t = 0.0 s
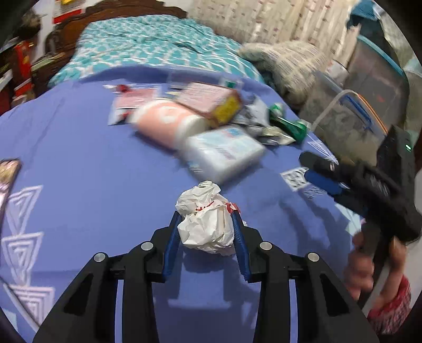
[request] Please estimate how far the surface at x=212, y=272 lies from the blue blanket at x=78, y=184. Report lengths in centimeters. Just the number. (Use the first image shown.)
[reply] 17.0
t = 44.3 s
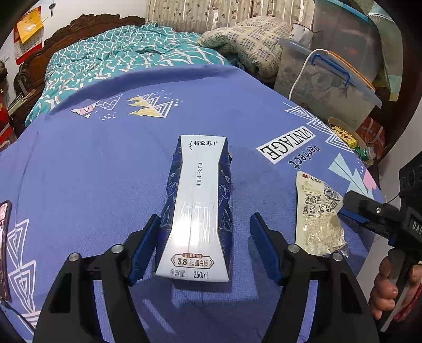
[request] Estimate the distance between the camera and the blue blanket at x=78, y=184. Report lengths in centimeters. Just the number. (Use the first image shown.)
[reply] 14.1
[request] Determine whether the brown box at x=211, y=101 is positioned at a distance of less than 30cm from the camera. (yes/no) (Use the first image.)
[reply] Yes
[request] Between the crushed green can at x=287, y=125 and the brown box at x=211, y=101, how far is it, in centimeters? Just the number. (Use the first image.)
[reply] 18.2
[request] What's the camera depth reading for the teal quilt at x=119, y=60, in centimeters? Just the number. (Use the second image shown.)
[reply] 60.0
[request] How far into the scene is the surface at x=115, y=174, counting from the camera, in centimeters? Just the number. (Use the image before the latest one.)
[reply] 16.4
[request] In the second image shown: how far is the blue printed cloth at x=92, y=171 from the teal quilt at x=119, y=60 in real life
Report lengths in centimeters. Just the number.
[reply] 81.5
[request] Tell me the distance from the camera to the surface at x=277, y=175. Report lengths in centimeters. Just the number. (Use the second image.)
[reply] 19.5
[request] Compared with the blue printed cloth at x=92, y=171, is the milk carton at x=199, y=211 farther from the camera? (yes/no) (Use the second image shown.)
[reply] No
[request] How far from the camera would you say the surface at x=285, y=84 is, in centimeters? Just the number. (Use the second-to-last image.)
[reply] 54.4
